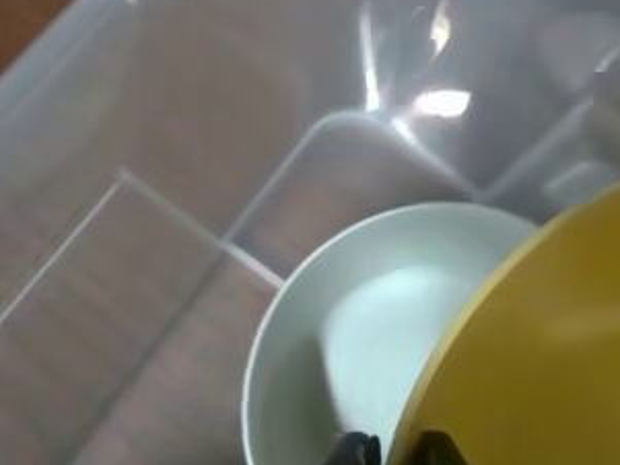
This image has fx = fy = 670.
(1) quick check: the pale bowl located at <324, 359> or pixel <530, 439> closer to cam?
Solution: Of the pale bowl located at <324, 359> and pixel <530, 439>, nearest the camera position is pixel <530, 439>.
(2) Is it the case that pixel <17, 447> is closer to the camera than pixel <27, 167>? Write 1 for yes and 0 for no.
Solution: 0
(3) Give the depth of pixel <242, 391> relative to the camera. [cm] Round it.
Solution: Pixel <242, 391> lies at roughly 24 cm from the camera.
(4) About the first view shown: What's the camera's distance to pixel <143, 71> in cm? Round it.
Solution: The distance between the lens and pixel <143, 71> is 15 cm.
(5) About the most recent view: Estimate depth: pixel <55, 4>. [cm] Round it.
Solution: From the lens, pixel <55, 4> is about 29 cm away.
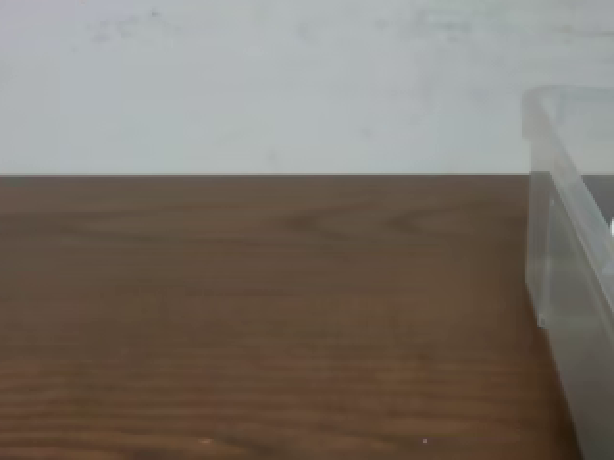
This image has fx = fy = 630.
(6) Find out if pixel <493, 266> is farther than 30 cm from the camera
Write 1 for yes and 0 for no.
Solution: 1
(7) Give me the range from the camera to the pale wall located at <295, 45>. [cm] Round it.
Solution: Seen from the camera, the pale wall located at <295, 45> lies at a depth of 56 cm.
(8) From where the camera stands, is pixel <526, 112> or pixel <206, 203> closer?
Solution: Between pixel <526, 112> and pixel <206, 203>, the one that comes first in depth is pixel <526, 112>.
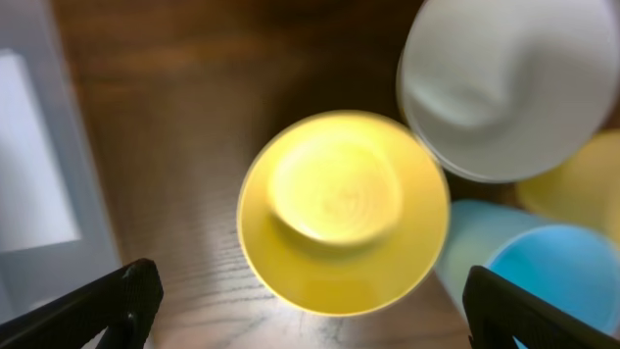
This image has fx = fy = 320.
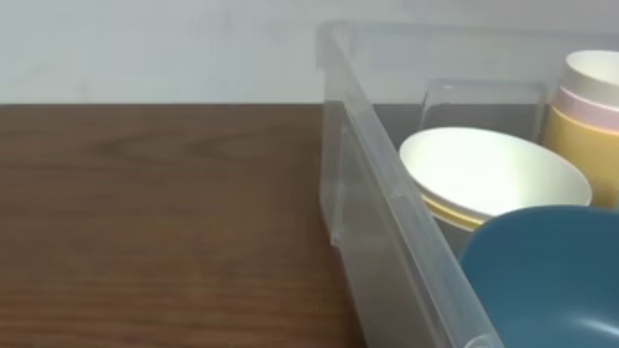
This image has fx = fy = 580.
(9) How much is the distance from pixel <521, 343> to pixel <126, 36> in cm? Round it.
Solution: A straight line from pixel <521, 343> to pixel <126, 36> would be 43 cm long.
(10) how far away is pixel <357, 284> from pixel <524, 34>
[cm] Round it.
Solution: The distance of pixel <524, 34> from pixel <357, 284> is about 23 cm.
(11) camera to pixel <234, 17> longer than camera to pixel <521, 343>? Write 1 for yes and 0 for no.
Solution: 1
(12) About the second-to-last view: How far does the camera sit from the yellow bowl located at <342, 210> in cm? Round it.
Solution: The range from the camera to the yellow bowl located at <342, 210> is 22 cm.
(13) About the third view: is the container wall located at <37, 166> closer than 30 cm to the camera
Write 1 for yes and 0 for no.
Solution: 1
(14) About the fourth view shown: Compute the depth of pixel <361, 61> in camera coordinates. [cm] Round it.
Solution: In camera coordinates, pixel <361, 61> has a depth of 43 cm.
